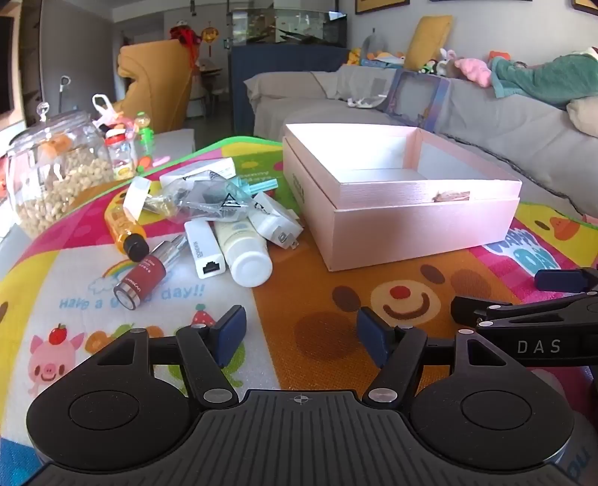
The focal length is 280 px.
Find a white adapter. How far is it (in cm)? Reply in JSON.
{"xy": [204, 249], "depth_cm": 19.9}
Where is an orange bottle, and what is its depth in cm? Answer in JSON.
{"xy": [122, 224], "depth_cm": 21.1}
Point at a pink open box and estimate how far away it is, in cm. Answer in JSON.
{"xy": [422, 228], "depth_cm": 20.1}
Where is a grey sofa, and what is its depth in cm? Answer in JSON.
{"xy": [486, 123], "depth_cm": 82.2}
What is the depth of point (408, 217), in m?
0.19
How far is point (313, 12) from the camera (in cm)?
186.7
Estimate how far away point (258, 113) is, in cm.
176.0
